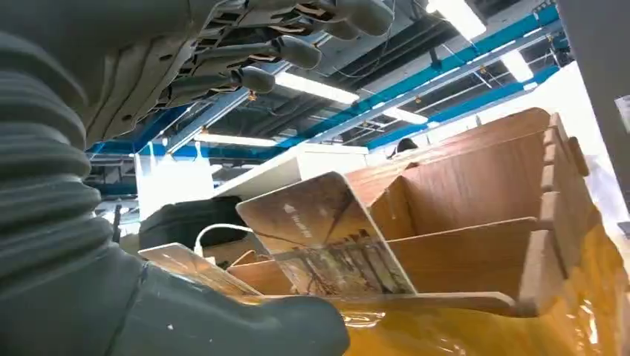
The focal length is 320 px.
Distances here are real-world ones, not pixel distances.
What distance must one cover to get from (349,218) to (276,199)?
0.024 metres

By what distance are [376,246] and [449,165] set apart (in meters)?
0.132

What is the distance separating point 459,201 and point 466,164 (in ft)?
0.076

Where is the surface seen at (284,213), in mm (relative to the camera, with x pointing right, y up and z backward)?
(-11, -11, -99)

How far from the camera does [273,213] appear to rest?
101mm

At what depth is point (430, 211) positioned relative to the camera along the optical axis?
207mm

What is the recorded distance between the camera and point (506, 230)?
98mm

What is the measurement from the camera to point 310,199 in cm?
9.0

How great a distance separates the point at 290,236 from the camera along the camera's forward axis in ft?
0.339

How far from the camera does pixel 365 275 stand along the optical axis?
95 millimetres

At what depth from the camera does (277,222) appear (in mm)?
103

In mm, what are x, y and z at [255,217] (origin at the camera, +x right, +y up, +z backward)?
(-22, -13, -107)

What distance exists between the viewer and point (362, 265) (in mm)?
94

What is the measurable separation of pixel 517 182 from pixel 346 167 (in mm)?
395

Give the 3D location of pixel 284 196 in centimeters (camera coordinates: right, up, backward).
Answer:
(-1.1, -0.5, -9.5)

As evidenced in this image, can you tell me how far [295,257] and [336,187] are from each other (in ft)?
0.123

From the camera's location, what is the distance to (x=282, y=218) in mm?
101
